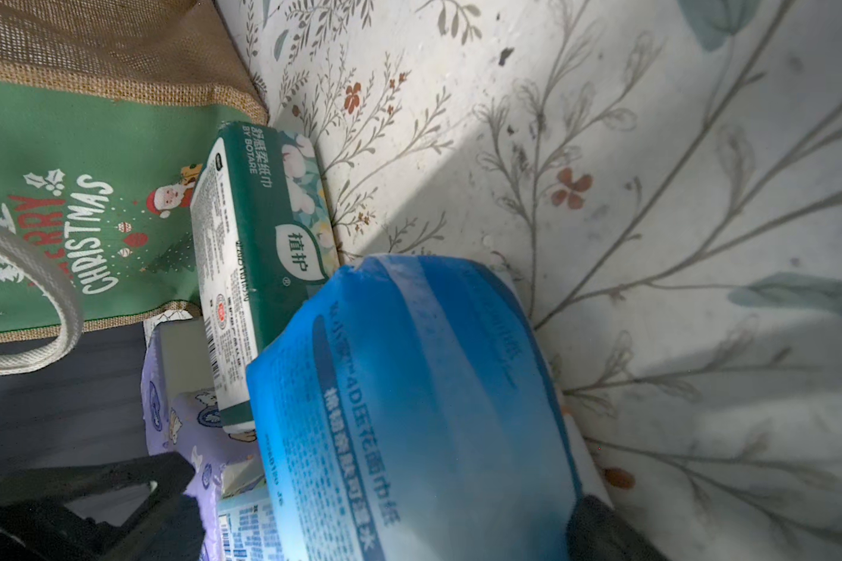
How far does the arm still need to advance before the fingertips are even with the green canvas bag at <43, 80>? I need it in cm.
17.6cm
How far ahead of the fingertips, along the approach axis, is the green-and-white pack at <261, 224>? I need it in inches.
4.8in
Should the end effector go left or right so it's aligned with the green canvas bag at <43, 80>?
left
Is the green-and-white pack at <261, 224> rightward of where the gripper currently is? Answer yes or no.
no
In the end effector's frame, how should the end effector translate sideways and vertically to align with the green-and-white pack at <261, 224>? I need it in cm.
left: 6.3cm, then up: 2.9cm
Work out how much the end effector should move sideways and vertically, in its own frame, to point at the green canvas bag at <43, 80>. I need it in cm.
left: 18.8cm, then up: 8.6cm
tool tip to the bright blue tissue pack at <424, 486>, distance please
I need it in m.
0.018m
